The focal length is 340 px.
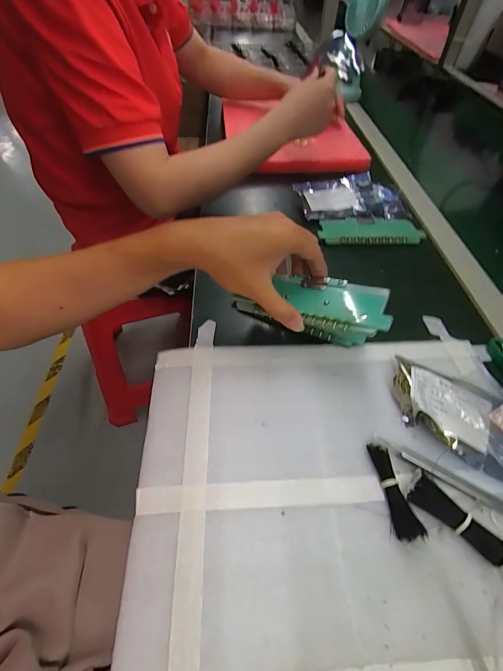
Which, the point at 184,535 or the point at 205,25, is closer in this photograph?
the point at 184,535

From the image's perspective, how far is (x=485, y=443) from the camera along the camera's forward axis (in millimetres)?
285

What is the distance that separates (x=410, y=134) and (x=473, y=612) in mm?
1359

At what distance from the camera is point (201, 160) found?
0.472m

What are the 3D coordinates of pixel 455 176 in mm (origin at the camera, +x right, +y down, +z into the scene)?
(692, -538, 1145)

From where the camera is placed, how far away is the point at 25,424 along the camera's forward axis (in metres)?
1.090

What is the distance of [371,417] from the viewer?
0.312 m

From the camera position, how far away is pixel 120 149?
432 millimetres

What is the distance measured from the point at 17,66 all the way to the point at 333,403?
0.573m

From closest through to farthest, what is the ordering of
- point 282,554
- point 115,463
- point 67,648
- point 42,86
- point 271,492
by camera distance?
1. point 282,554
2. point 271,492
3. point 67,648
4. point 42,86
5. point 115,463

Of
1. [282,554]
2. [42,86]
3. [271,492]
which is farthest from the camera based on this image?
[42,86]

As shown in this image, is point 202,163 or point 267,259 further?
point 202,163

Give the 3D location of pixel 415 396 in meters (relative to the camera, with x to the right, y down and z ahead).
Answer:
(0.144, 0.054, 0.296)

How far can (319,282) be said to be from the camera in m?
0.341

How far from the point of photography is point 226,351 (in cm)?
35.2

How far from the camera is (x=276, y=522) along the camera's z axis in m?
0.253

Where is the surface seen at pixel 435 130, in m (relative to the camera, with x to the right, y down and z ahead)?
(0.629, -0.703, 1.155)

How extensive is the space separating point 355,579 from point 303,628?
0.046 meters

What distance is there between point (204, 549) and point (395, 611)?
133 millimetres

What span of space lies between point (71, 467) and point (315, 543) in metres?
1.035

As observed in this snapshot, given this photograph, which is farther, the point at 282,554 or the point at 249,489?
the point at 249,489

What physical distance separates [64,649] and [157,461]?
0.641ft

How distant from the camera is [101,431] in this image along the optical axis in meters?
1.100
